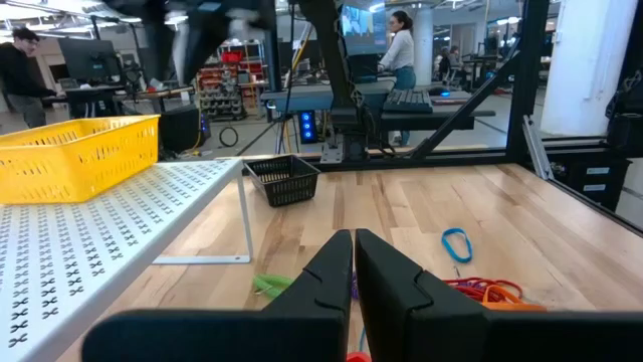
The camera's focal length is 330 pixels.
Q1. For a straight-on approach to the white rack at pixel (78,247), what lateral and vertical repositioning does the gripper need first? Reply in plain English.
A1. Approximately 6.9 inches left and 2.3 inches down.

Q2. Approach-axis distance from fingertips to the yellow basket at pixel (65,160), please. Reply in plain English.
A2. Roughly 6.3 inches.

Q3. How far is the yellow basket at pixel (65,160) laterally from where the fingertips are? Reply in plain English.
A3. 8.9 inches left, more or less.

